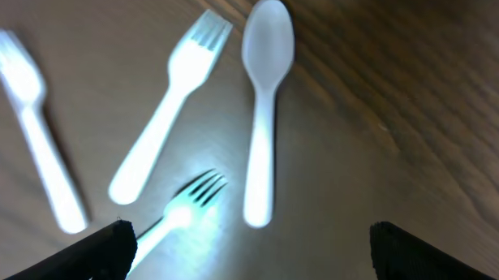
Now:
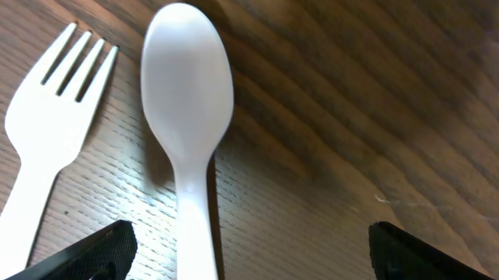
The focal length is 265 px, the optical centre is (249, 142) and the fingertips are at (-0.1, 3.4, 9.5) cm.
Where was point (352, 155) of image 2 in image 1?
[363, 95]
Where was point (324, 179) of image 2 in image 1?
[345, 110]
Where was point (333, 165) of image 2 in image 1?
[351, 101]
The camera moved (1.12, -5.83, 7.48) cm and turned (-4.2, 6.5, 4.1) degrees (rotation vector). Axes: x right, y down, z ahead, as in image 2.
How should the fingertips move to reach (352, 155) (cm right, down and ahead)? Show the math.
Same point in image 1: (363, 95)
Lens distortion: small
Without the rotation = (363, 95) rotated by (4.2, -6.5, -4.1) degrees = (326, 70)
Disparity in y = 70 - 155 = -85 px
Pixels from centre = 70 - 142 = -72 px
Depth = (focal length * move down - pixels from centre * move ahead) / disparity = (265 * (-5.83) - (-72) * 7.48) / (-85) = (-1544.95 - (-538.56)) / (-85) = -1006.39 / (-85) = 11.8 cm
Right of the camera = (x - centre x) * depth / focal length = (352 - 249) * 11.8 / 265 = 4.6 cm
Down from the camera = (y - centre y) * depth / focal length = (155 - 142) * 11.8 / 265 = 0.6 cm
Offset = (right, down, depth) - fingertips = (4.6, 0.6, 11.8) - (-0.1, 3.4, 9.5) = (4.7, -2.8, 2.3) cm
Would the fingertips close on that exact spot? no
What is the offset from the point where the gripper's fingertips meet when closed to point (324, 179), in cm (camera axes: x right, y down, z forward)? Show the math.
Same point in image 1: (345, 110)
Lens distortion: small
Without the rotation = (345, 110) rotated by (4.2, -6.5, -4.1) degrees = (310, 86)
Disparity in y = 86 - 179 = -93 px
Pixels from centre = 86 - 142 = -56 px
Depth = (focal length * move down - pixels from centre * move ahead) / disparity = (265 * (-5.83) - (-56) * 7.48) / (-93) = (-1544.95 - (-418.88)) / (-93) = -1126.07 / (-93) = 12.1 cm
Right of the camera = (x - centre x) * depth / focal length = (324 - 249) * 12.1 / 265 = 3.4 cm
Down from the camera = (y - centre y) * depth / focal length = (179 - 142) * 12.1 / 265 = 1.7 cm
Offset = (right, down, depth) - fingertips = (3.4, 1.7, 12.1) - (-0.1, 3.4, 9.5) = (3.5, -1.7, 2.6) cm
Would the fingertips close on that exact spot? no
